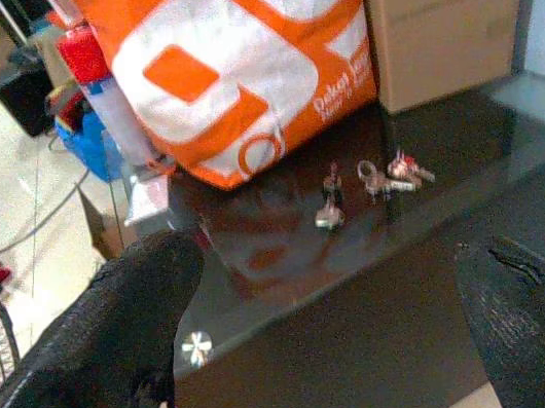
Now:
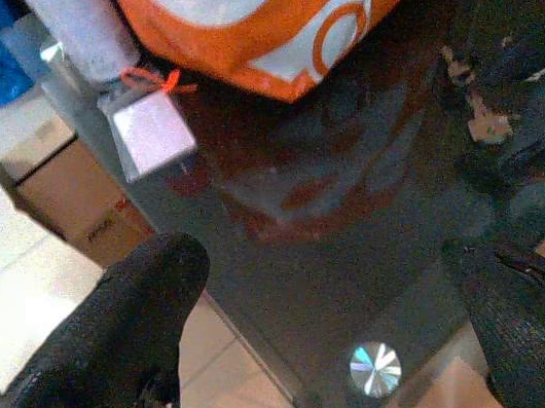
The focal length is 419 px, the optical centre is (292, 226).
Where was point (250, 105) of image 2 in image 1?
[208, 188]
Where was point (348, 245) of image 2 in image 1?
[221, 274]
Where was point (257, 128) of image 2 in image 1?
[205, 202]
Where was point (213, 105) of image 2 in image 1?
[188, 186]
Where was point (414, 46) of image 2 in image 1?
[314, 162]
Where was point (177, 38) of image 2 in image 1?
[162, 146]
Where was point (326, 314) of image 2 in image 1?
[193, 311]
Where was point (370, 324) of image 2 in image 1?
[213, 320]
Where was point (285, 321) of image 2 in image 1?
hidden
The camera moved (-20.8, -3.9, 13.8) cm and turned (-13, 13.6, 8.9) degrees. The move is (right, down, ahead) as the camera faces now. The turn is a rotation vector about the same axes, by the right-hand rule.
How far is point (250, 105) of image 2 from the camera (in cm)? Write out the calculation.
In image 1: (208, 188)
Lens distortion: small
Without the rotation = (208, 188) rotated by (13, -13.6, -8.9) degrees = (77, 105)
Parallax in x = 77 - 250 = -173 px
Pixels from centre = 77 - 292 = -215 px
Depth = (focal length × move right - pixels from centre × move ahead) / parallax = (419 × (-20.8) - (-215) × 13.8) / (-173) = (-8715.2 - (-2967)) / (-173) = -5748.2 / (-173) = 33.2 cm
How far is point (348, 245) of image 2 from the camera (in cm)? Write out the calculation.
In image 1: (221, 274)
Lens distortion: small
Without the rotation = (221, 274) rotated by (13, -13.6, -8.9) degrees = (114, 198)
Parallax in x = 114 - 348 = -234 px
Pixels from centre = 114 - 292 = -178 px
Depth = (focal length × move right - pixels from centre × move ahead) / parallax = (419 × (-20.8) - (-178) × 13.8) / (-234) = (-8715.2 - (-2456.4)) / (-234) = -6258.8 / (-234) = 26.7 cm
